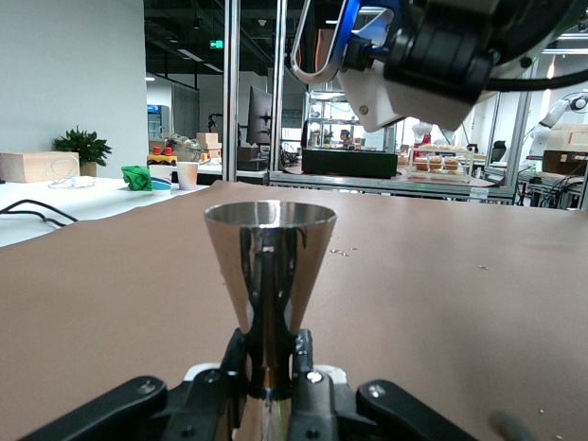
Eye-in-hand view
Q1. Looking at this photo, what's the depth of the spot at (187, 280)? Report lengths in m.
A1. around 0.430 meters

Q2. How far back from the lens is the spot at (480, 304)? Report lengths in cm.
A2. around 40.9 centimeters

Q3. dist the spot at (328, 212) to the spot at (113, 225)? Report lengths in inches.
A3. around 24.6 inches

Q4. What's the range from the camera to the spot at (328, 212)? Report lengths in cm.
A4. around 13.1 centimeters

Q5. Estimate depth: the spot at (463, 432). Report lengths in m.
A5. around 0.092 meters

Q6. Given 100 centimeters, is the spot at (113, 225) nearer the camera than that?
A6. yes

